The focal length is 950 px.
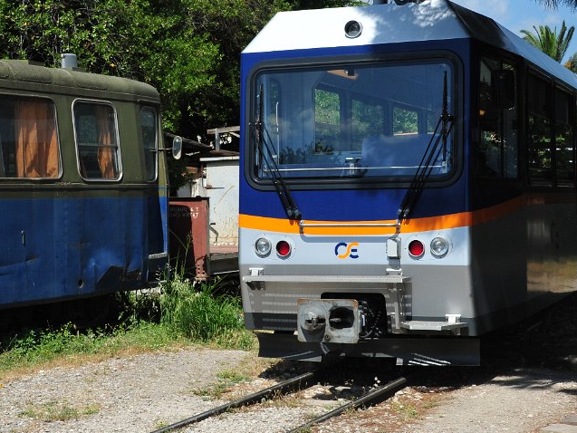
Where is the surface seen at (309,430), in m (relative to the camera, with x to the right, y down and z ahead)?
(0.15, 1.53, 6.80)

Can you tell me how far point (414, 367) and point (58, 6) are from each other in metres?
10.4

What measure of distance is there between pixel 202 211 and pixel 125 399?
4.80 m

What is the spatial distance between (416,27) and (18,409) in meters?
4.57

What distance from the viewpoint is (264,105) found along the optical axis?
8435mm

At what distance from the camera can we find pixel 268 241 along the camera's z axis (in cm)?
835

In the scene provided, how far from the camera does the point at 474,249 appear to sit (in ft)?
25.6

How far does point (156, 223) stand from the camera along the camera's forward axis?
11.8 metres

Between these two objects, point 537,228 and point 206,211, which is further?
point 206,211

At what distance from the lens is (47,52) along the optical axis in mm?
16446

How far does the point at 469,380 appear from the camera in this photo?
8.83 metres

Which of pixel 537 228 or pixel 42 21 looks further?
pixel 42 21

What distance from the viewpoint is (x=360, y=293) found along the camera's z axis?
810 cm

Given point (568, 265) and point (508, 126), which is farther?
point (568, 265)

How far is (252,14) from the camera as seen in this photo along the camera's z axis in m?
25.5

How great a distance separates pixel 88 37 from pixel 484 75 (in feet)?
33.1

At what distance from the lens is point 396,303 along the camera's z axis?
7845 millimetres

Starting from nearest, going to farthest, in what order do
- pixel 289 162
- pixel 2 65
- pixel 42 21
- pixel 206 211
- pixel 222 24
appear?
pixel 289 162 → pixel 2 65 → pixel 206 211 → pixel 42 21 → pixel 222 24

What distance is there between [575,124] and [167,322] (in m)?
5.45

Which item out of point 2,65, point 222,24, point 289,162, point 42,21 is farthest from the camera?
point 222,24

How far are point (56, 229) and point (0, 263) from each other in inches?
32.2

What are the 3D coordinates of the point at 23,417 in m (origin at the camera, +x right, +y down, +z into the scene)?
(-2.06, 1.56, 7.48)

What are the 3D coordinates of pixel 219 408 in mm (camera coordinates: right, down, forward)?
(-532, 1484, 7391)
